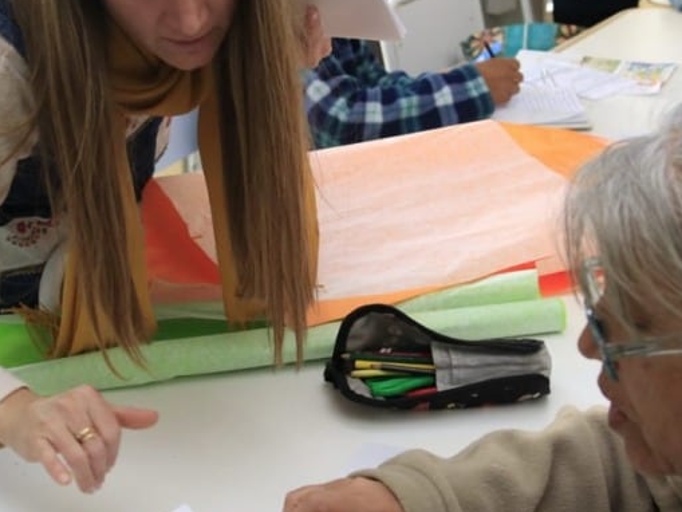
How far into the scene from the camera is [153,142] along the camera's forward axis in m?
1.56

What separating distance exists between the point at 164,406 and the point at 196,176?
0.47 metres

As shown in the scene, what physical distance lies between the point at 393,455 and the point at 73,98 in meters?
0.47

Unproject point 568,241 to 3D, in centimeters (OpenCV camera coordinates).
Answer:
(15, -1, 80)

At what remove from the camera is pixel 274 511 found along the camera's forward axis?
1.13 m

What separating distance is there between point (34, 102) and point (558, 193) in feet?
2.60

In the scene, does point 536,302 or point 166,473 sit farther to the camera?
point 536,302

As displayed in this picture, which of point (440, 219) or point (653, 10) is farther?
point (653, 10)

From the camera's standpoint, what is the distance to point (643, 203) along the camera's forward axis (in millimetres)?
739

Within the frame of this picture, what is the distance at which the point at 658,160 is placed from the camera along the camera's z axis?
29.6 inches

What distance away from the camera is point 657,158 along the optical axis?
2.47 feet

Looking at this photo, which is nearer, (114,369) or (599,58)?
(114,369)

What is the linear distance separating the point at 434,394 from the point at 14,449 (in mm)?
427

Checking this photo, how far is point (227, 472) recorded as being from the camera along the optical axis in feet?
3.93

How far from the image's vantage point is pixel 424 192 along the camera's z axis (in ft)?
5.72

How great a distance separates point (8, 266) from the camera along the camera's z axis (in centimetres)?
143

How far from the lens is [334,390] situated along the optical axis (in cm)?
132

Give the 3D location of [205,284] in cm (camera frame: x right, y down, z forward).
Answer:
(-17, 4, 153)

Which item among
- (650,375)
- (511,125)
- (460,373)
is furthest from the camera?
(511,125)

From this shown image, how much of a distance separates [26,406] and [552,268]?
69cm

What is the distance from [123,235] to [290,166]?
0.21 metres

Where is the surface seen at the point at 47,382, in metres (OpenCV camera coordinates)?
(-0.32, 0.14, 1.33)

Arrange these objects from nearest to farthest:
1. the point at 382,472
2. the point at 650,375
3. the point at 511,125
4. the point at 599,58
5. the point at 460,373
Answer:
1. the point at 650,375
2. the point at 382,472
3. the point at 460,373
4. the point at 511,125
5. the point at 599,58
